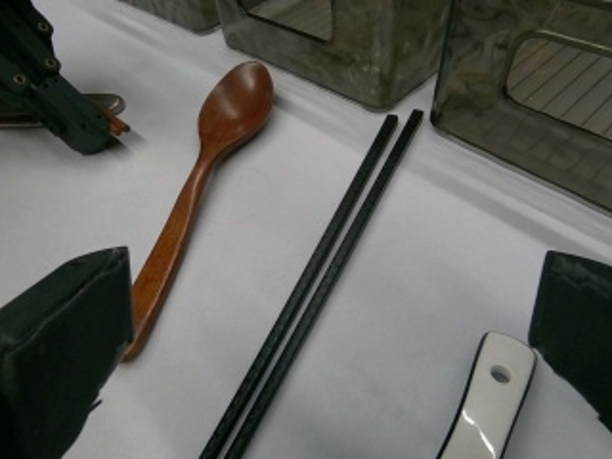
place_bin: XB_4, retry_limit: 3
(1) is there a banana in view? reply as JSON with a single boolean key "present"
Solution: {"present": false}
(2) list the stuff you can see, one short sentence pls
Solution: I can see a wooden spoon, two dark chopsticks, a white handle with a hole, translucent containers and dark gripper parts.
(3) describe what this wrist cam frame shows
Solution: A wooden spoon, a pair of dark chopsticks and a white handle with a hole in it lie on a white surface, with translucent containers behind them and dark gripper fingers at the edges.
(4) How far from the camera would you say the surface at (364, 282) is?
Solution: 0.169 metres
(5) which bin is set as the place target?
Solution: The place bin is XB_4.
